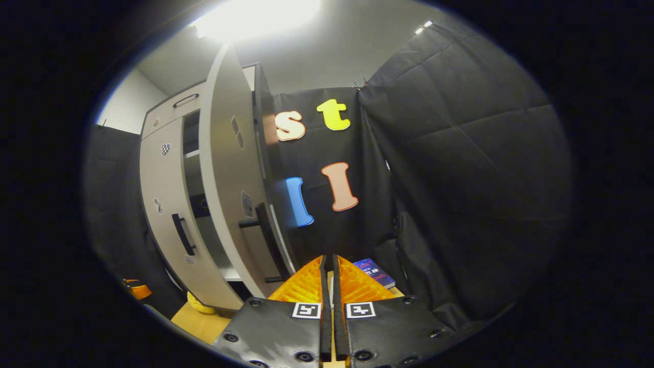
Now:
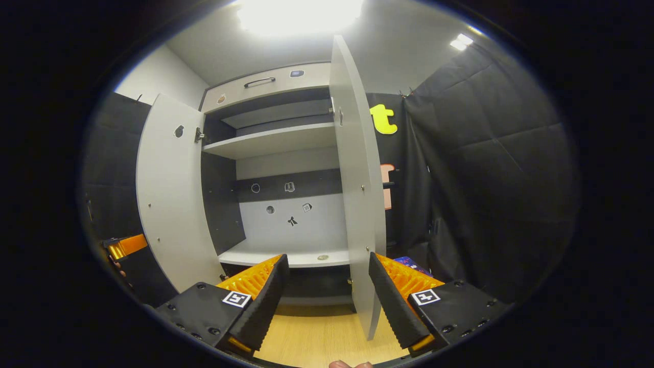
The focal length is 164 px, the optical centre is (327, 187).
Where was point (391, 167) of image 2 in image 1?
[345, 165]
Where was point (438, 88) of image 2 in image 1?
[392, 75]
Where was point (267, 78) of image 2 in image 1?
[192, 95]
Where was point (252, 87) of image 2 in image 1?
[180, 106]
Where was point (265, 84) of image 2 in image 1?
[190, 101]
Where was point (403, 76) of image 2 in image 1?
[358, 67]
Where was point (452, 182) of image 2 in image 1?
[412, 176]
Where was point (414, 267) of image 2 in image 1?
[374, 271]
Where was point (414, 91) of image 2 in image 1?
[368, 82]
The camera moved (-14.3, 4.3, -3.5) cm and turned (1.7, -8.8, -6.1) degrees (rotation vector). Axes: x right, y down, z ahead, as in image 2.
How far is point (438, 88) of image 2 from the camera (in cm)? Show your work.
In image 1: (392, 75)
Lens distortion: too large to triangulate
Depth by eye ≈ 63.6 cm
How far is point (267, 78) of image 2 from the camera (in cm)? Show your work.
In image 1: (192, 95)
Lens distortion: too large to triangulate
Depth by eye ≈ 41.2 cm
